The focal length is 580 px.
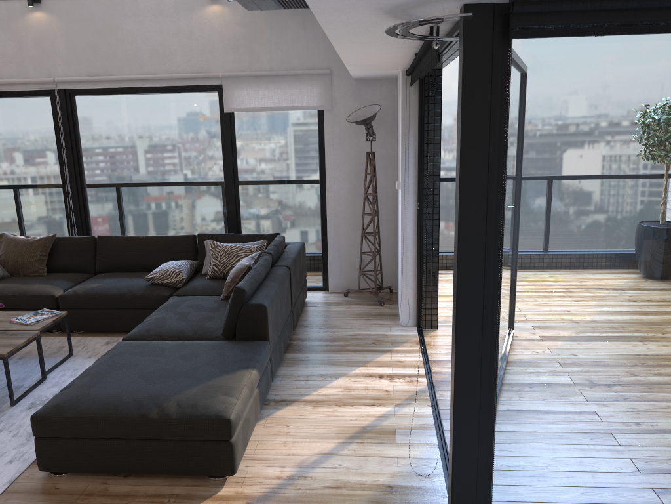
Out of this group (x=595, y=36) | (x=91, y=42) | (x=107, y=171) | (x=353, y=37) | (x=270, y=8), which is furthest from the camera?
(x=107, y=171)

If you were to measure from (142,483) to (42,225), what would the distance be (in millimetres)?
4117

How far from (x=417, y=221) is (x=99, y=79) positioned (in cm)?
333

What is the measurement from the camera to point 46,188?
19.5 ft

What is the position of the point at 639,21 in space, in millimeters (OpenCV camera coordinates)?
(951, -749, 1820)

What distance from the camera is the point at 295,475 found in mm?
2860

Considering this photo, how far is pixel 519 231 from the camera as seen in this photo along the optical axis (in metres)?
2.10

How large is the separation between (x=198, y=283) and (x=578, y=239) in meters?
3.49

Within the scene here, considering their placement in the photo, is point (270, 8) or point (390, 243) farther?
point (390, 243)

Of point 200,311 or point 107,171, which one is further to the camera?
point 107,171

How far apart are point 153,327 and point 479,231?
258 centimetres

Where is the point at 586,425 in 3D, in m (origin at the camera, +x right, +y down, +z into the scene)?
(0.97, 0.64, 2.26)

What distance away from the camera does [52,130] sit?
5.80 meters

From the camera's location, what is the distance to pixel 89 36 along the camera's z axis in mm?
5480

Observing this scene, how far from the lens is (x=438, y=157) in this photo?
455 cm

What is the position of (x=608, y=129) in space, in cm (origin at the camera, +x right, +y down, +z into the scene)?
(94, -45, 200)

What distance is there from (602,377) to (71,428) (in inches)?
93.9

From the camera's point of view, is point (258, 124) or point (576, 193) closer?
point (576, 193)

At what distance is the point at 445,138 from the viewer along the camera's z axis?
41463 millimetres

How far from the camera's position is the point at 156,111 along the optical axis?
569 cm

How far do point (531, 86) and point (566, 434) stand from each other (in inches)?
52.2

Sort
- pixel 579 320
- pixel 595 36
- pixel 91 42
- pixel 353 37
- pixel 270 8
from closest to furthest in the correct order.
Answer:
1. pixel 595 36
2. pixel 579 320
3. pixel 353 37
4. pixel 270 8
5. pixel 91 42

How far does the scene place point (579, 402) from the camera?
2236 millimetres
